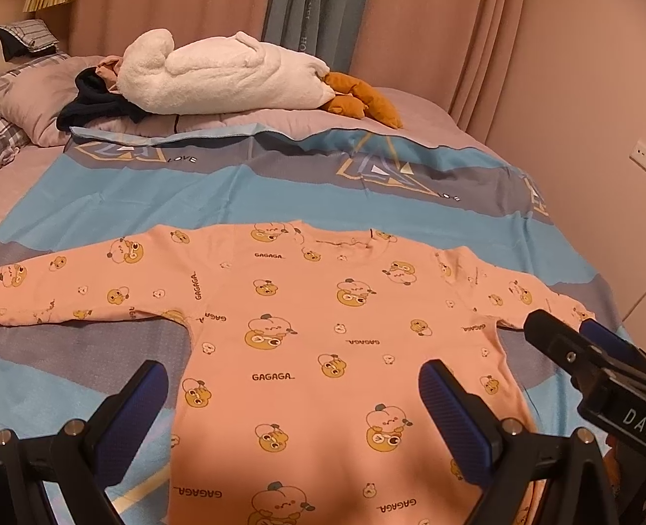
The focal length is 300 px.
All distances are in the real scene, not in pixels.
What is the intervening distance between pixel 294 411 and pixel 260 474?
6.0cm

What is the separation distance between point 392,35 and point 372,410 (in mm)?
1502

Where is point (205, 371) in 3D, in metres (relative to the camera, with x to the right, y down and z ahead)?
(-0.096, 0.090, 0.223)

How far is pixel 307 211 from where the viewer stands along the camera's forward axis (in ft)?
1.501

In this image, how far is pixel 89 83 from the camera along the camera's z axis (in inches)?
17.81

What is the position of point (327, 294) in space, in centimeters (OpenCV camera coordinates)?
(0.5, 3.5, 33.0)

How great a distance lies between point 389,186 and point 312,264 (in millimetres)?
331

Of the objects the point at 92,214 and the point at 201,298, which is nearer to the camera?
the point at 201,298

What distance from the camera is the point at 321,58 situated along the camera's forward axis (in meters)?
1.141

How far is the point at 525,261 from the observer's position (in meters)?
0.487

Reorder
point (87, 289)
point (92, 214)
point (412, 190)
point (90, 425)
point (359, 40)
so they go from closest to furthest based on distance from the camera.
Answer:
point (90, 425) < point (87, 289) < point (92, 214) < point (412, 190) < point (359, 40)

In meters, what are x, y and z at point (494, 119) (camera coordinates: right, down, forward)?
(1.020, -0.841, 1.410)

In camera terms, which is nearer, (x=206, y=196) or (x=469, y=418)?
(x=469, y=418)

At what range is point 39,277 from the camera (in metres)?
0.240

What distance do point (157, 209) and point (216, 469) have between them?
35.2 centimetres

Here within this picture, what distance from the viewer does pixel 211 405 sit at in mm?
204

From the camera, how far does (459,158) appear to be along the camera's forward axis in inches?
27.14

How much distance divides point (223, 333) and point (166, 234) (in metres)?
0.152

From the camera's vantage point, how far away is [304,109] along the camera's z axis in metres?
0.706

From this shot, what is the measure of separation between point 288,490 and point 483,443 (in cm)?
16.7

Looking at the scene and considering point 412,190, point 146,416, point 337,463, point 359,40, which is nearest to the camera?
point 146,416

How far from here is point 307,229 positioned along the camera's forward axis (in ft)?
1.375

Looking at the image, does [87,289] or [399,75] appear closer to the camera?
[87,289]
